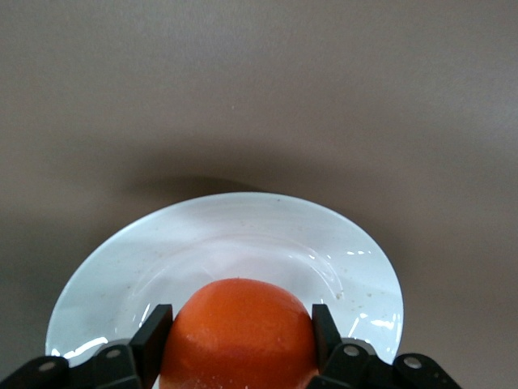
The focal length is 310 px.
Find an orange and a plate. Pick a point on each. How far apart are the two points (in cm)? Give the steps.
Orange: pixel (241, 332), depth ~ 12.5 cm
Plate: pixel (288, 242), depth ~ 20.4 cm
Difference across the image ~ 3.5 cm
Depth difference = 20.4 - 12.5 = 7.9 cm
Total distance = sqrt(difference across the image**2 + depth difference**2) = sqrt(3.5**2 + 7.9**2) = 8.6 cm
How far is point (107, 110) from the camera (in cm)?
17.0
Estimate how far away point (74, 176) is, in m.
0.18
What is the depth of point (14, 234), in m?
0.18
